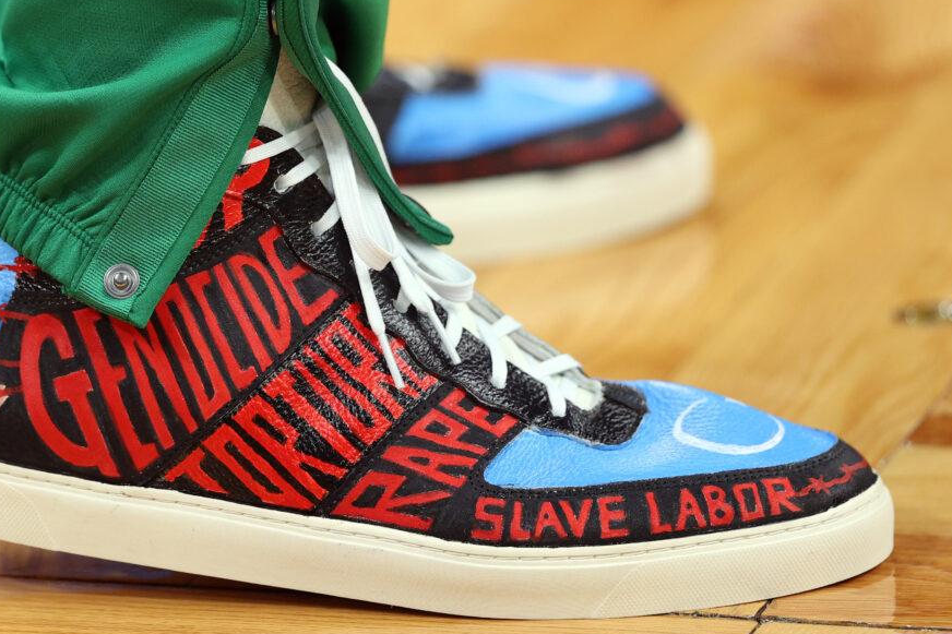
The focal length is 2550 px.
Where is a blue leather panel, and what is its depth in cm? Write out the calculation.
Pixel: (662, 444)
Edge pixels: (486, 468), (835, 437)
Apparent span = sqrt((835 - 486)^2 + (468 - 437)^2) = 350 px
Actual span: about 12.2 cm
Distance from the camera = focal length * actual span / apparent span = 2550 * 12.2 / 350 = 88.9 cm
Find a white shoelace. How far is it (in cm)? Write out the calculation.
Pixel: (409, 260)
Edge pixels: (286, 134), (558, 415)
Apparent span = sqrt((558 - 286)^2 + (415 - 134)^2) = 391 px
Actual span: about 13.6 cm
Distance from the camera = focal length * actual span / apparent span = 2550 * 13.6 / 391 = 88.7 cm
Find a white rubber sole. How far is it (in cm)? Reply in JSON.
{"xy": [390, 553], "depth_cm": 87.4}
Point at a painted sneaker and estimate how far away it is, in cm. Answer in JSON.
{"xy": [358, 425], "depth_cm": 87.8}
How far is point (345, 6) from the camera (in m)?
0.872
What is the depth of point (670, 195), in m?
1.316
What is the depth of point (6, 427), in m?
0.884
